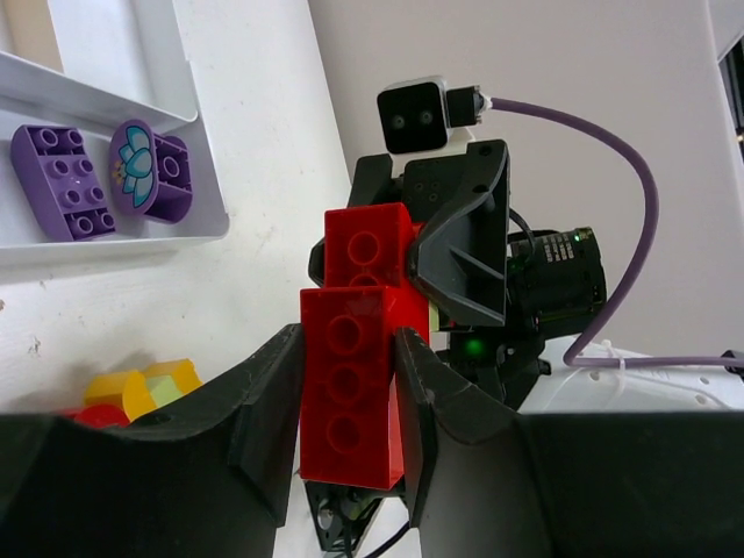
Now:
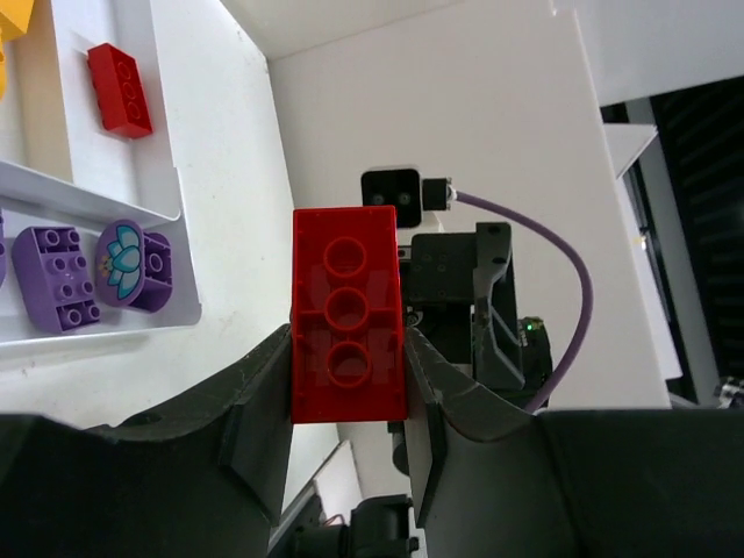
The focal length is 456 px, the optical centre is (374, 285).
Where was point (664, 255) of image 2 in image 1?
out of view
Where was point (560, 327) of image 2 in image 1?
[634, 237]
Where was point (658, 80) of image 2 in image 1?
out of view
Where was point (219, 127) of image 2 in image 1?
[243, 24]
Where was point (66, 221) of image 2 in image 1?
[69, 123]
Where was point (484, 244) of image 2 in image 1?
moved
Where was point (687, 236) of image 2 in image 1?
out of view
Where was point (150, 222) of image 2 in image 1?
[165, 124]
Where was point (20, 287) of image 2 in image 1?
[25, 193]
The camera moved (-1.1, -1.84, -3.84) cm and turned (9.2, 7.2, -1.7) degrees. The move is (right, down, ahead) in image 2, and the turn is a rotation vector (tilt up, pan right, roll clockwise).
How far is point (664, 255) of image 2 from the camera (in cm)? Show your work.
Same point in image 1: out of view, so can't triangulate
Depth ≈ 339.8 cm
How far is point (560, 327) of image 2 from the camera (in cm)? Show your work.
Same point in image 1: (634, 237)
Lens distortion: small
Corrected for the turn = (634, 237) rotated by (-9.2, -7.2, 1.7) degrees = (562, 318)
Disparity in y = 318 - 327 = -9 px, too small to triangulate
Depth ≈ 76.1 cm
